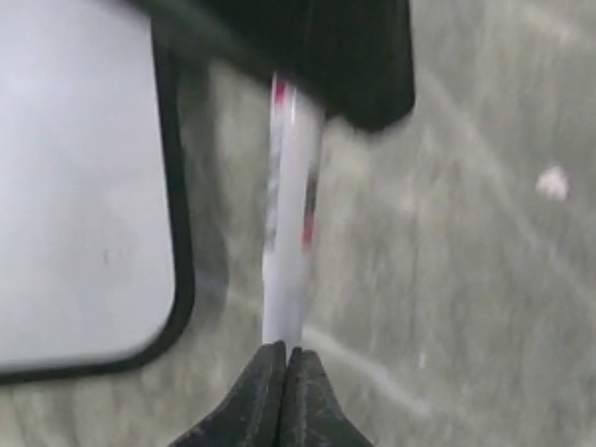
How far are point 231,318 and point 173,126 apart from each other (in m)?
0.061

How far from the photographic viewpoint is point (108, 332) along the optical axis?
0.205 metres

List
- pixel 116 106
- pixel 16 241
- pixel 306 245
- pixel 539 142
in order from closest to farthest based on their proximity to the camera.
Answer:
pixel 306 245 → pixel 16 241 → pixel 116 106 → pixel 539 142

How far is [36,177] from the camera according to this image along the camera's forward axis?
0.680ft

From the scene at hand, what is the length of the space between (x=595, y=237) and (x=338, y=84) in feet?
0.437

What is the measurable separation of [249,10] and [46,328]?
0.369 feet

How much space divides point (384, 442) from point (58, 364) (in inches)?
3.83

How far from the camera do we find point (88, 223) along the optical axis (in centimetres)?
21.1

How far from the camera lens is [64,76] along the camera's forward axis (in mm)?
218

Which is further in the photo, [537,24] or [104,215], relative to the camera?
[537,24]

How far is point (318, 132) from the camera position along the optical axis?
5.86 inches

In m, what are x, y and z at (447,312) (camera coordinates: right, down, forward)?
(0.046, 0.027, 0.236)

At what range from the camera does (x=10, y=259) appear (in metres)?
0.199

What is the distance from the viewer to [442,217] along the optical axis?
0.243 meters

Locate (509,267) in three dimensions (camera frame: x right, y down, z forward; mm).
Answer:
(65, 14, 238)

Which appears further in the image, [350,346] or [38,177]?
[350,346]

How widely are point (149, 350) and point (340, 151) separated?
0.088 metres

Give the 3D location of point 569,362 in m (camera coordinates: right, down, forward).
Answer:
(0.082, 0.042, 0.230)

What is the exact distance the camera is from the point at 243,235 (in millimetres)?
247

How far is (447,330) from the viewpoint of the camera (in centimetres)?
23.5

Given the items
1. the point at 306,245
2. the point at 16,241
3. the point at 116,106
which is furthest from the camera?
the point at 116,106

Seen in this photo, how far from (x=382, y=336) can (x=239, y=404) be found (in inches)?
5.08
